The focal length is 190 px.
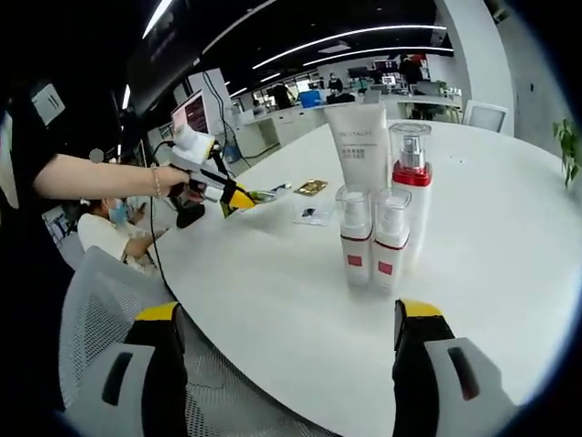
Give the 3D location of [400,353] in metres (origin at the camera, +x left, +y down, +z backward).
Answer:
(-0.049, 0.061, -0.061)

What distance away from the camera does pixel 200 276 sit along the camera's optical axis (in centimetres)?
31.2

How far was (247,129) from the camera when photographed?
3417mm

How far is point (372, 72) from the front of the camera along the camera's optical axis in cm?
359.5

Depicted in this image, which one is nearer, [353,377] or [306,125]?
[353,377]

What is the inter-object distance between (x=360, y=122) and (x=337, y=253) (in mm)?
181

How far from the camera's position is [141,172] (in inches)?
10.28

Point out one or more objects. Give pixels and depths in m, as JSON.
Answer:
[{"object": "counter", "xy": [301, 301], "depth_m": 0.223}, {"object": "tube", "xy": [358, 146], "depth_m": 0.169}]

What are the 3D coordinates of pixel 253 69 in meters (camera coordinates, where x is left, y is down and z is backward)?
(1.008, -4.081, -4.059)

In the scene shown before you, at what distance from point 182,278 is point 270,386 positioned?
262 millimetres

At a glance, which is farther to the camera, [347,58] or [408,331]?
[347,58]

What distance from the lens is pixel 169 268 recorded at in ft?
1.168

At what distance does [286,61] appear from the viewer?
410.3 cm

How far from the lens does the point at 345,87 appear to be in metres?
4.301

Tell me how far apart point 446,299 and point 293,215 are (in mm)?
300

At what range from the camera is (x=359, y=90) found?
404.0 centimetres

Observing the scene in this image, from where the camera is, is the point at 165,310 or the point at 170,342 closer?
the point at 170,342

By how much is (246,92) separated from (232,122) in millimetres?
1827
